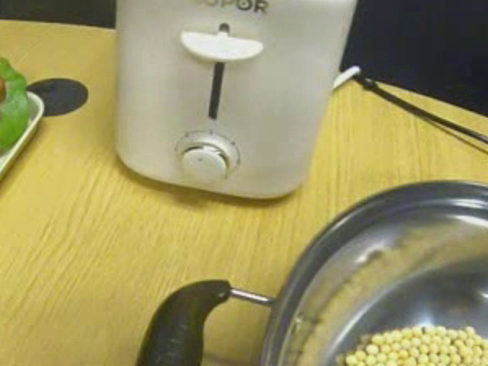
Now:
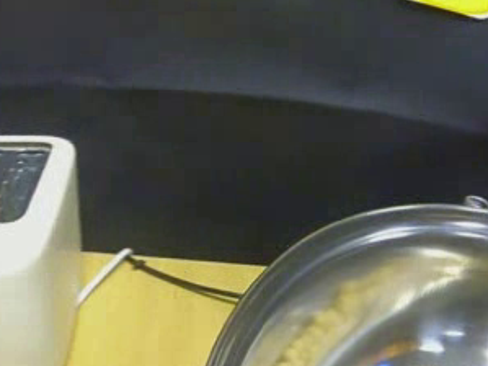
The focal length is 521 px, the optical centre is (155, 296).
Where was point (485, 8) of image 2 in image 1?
out of view
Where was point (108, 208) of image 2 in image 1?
hidden
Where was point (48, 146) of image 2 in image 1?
out of view
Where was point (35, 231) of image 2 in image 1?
out of view
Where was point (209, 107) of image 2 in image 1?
out of view
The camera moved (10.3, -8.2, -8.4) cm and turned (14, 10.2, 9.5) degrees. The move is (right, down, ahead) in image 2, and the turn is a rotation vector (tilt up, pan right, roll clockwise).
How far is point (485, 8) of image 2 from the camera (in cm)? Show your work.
In image 1: out of view, so can't triangulate
Depth ≈ 44.6 cm
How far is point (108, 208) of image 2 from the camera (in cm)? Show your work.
In image 1: hidden, so can't triangulate
Depth ≈ 65.4 cm
